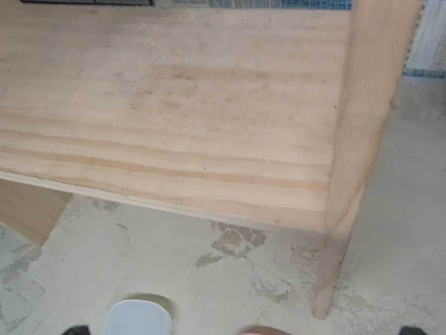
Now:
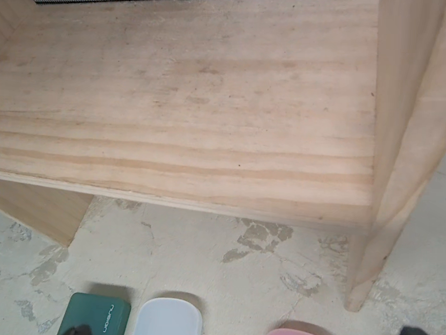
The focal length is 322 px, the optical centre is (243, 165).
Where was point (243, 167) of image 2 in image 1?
[209, 170]
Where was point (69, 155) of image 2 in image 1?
[41, 151]
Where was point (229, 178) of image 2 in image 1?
[194, 181]
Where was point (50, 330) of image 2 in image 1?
[18, 329]
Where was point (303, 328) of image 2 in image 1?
[270, 333]
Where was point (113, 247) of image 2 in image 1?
[87, 247]
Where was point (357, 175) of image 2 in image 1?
[315, 182]
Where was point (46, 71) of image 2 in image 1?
[25, 69]
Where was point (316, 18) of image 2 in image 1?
[290, 32]
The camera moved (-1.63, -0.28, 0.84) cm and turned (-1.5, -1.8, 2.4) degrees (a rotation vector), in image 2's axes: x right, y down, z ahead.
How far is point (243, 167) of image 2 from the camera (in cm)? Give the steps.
In image 1: (209, 170)
Lens distortion: small
With the camera's turn undone = (209, 170) rotated by (1.5, 1.8, -2.4) degrees = (219, 163)
Disparity in x = 219 - 243 = -24 px
Pixels from centre = 219 - 243 = -24 px
Depth = (focal length · move right - pixels from centre · move ahead) / disparity = (322 · (-1.63) - (-24) · 0.84) / (-24) = (-524.86 - (-20.16)) / (-24) = -504.7 / (-24) = 21.0 cm
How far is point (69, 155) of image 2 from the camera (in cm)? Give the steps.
In image 1: (41, 151)
Lens distortion: small
With the camera's turn undone = (41, 151) rotated by (1.5, 1.8, -2.4) degrees = (54, 151)
Disparity in x = 54 - 69 = -15 px
Pixels from centre = 54 - 243 = -189 px
Depth = (focal length · move right - pixels from centre · move ahead) / disparity = (322 · (-1.63) - (-189) · 0.84) / (-15) = (-524.86 - (-158.76)) / (-15) = -366.1 / (-15) = 24.4 cm
